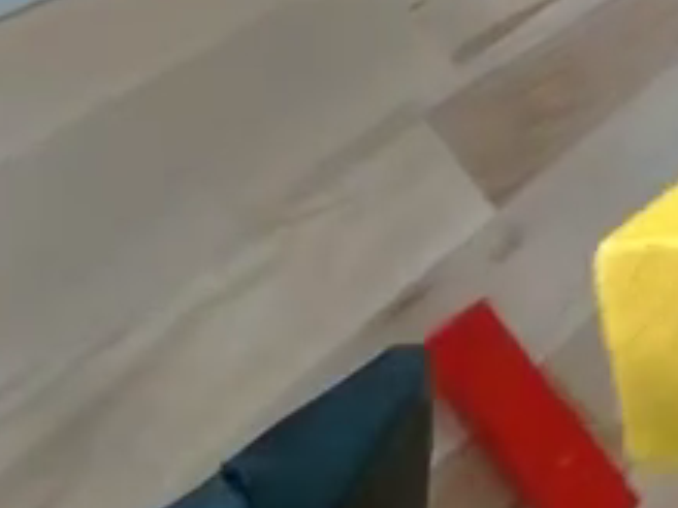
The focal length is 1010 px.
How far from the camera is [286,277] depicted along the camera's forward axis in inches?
11.34

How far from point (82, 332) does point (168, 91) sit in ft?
0.236

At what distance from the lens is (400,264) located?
29.9 centimetres

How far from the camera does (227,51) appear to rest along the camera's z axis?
302 millimetres

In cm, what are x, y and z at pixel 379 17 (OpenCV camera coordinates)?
(1.4, -7.6, 32.1)

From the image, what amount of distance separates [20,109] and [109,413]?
0.083 meters

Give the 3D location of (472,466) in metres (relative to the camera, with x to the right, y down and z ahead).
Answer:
(0.039, 0.061, 0.287)

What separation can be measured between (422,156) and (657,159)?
0.090 metres

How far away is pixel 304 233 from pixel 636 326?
0.181 metres

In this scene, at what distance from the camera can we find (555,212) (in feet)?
1.049

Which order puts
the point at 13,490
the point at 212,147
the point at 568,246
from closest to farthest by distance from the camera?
the point at 13,490
the point at 212,147
the point at 568,246

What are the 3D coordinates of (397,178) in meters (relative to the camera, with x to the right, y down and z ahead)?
(0.019, -0.023, 0.307)

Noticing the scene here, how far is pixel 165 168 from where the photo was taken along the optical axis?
287 millimetres

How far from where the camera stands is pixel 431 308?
29.8cm

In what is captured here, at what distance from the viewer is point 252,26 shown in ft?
1.007

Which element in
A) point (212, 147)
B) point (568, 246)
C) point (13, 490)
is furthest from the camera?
point (568, 246)

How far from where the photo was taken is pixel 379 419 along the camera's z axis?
3.36 inches

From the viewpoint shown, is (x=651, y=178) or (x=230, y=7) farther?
(x=651, y=178)

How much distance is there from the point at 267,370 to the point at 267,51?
0.095 metres

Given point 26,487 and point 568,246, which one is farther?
point 568,246

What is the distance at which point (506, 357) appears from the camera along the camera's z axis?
11.18 inches

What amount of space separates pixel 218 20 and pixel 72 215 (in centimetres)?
7.3

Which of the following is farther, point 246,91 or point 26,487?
point 246,91
